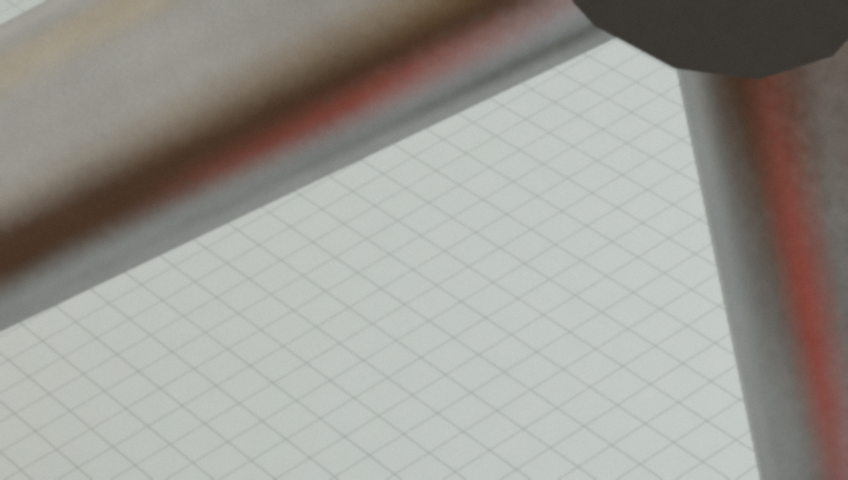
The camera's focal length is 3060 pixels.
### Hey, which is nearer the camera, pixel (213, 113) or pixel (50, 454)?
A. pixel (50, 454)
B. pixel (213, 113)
B

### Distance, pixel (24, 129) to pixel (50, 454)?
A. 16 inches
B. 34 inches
A

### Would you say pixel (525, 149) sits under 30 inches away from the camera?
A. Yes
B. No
B

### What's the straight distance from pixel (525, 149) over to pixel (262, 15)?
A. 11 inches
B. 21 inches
B

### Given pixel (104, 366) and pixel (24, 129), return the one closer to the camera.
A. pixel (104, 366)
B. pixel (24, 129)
B

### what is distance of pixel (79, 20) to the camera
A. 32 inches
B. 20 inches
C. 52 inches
A

